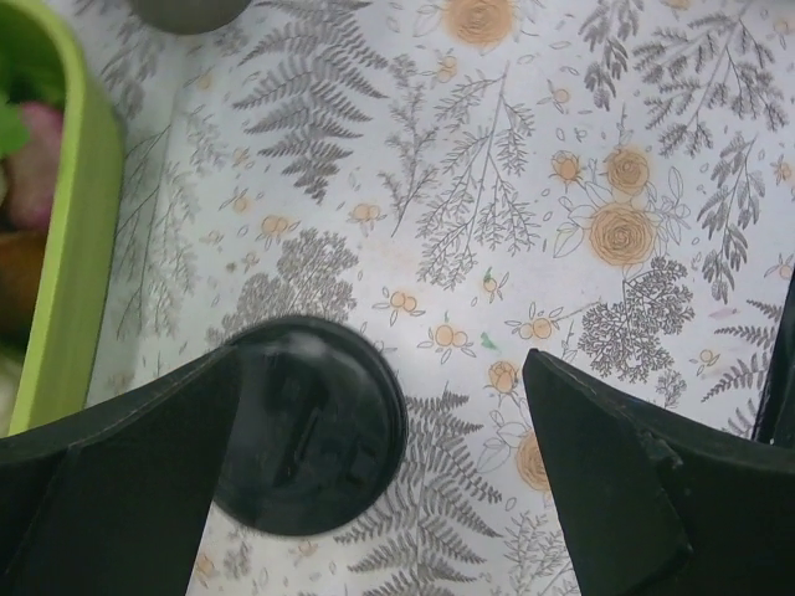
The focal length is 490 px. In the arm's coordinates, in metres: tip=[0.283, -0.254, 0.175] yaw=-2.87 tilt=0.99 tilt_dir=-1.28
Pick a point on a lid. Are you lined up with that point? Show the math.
Lid: pixel (318, 433)
Going straight down, the gripper lands at: (395, 358)
Offset right in the picture ≈ -0.027 m
Offset up in the picture ≈ -0.029 m
Picture right, in the arm's axes = (cos(yaw), sin(yaw)) = (cos(-2.87), sin(-2.87)) = (-0.963, -0.268)
Picture up, in the arm's axes = (-sin(yaw), cos(yaw)) = (0.268, -0.963)
Move = offset right × picture right + offset up × picture up = -0.027 × (-0.963, -0.268) + (-0.029) × (0.268, -0.963) = (0.018, 0.035) m
New position = tip + move = (0.283, -0.254) + (0.018, 0.035) = (0.301, -0.219) m
Distance to move = √(0.018² + 0.035²) = 0.039 m
Lined up (within 0.02 m)? 0.039 ≥ 0.02, so no
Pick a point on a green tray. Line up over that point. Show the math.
Green tray: pixel (40, 49)
Going straight down, the gripper lands at: (395, 358)
Offset right in the picture ≈ -0.204 m
Offset up in the picture ≈ 0.177 m
Picture right, in the arm's axes = (cos(yaw), sin(yaw)) = (cos(-2.87), sin(-2.87)) = (-0.963, -0.268)
Picture up, in the arm's axes = (-sin(yaw), cos(yaw)) = (0.268, -0.963)
Move = offset right × picture right + offset up × picture up = -0.204 × (-0.963, -0.268) + 0.177 × (0.268, -0.963) = (0.244, -0.116) m
New position = tip + move = (0.283, -0.254) + (0.244, -0.116) = (0.527, -0.370) m
Distance to move = √(0.244² + (-0.116)²) = 0.270 m
Lined up before the move (within 0.02 m)? 0.270 ≥ 0.02, so no
